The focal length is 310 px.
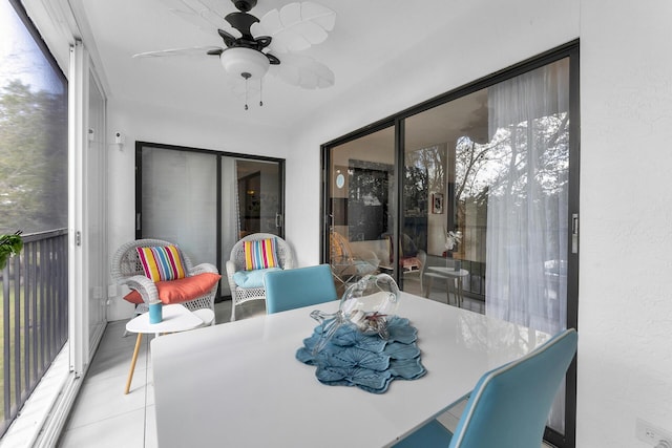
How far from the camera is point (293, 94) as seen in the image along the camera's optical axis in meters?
3.35

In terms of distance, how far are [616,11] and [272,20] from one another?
1560mm

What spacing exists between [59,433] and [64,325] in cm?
122

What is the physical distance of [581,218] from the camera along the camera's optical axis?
149 cm

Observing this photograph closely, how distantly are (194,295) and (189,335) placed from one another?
1.94 metres

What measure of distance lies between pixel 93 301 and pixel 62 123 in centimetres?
154

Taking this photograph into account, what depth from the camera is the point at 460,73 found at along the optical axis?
2.09 meters

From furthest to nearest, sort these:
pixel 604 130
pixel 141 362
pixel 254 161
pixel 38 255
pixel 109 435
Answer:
pixel 254 161 → pixel 141 362 → pixel 38 255 → pixel 109 435 → pixel 604 130

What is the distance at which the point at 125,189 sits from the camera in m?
3.54

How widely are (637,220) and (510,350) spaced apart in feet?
2.72

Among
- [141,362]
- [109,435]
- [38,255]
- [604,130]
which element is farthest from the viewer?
[141,362]

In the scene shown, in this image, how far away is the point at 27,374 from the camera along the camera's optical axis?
6.11 feet

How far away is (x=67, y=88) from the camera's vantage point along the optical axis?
2.39 m

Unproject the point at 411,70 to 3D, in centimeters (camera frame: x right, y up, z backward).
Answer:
(61, 125, -248)

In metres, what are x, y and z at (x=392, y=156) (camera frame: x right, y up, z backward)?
(0.52, 0.62, -2.84)

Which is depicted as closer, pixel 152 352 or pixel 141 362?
pixel 152 352

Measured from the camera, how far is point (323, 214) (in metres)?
3.80

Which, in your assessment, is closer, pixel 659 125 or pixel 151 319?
pixel 659 125

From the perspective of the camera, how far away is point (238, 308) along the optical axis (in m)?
3.98

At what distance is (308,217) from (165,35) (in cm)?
241

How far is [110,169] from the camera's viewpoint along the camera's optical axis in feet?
11.3

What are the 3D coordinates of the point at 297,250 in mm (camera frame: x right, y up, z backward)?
(-537, -368, -4281)
